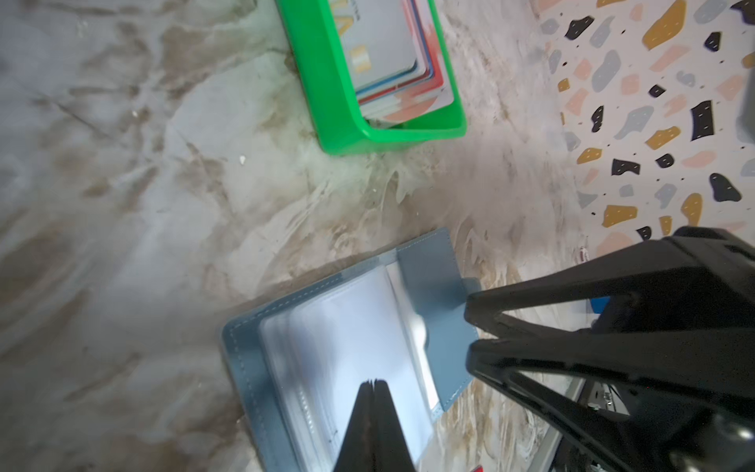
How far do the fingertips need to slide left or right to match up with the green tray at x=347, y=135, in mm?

Left by 11 mm

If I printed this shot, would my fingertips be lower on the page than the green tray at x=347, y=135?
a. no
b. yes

b. yes

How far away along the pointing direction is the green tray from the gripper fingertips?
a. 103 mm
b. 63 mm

b. 63 mm

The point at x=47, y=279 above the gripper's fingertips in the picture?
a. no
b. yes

b. yes

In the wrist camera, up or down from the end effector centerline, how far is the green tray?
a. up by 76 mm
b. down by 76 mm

a. up by 76 mm

